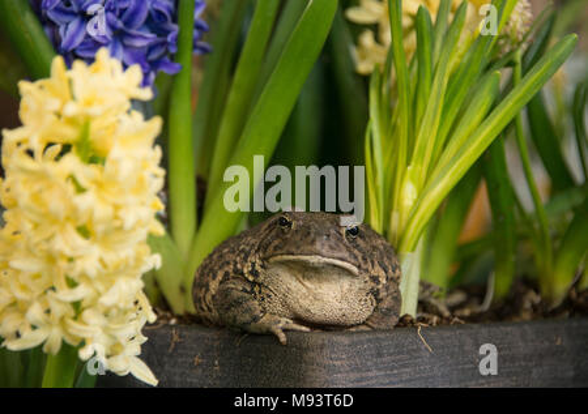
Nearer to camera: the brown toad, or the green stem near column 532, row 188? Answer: brown toad
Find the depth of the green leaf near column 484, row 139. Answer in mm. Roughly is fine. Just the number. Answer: 375
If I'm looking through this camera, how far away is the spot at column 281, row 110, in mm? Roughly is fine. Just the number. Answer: 389
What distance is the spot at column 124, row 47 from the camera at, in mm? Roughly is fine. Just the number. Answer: 390
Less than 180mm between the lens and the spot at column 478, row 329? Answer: no
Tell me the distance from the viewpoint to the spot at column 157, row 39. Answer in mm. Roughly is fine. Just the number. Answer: 394
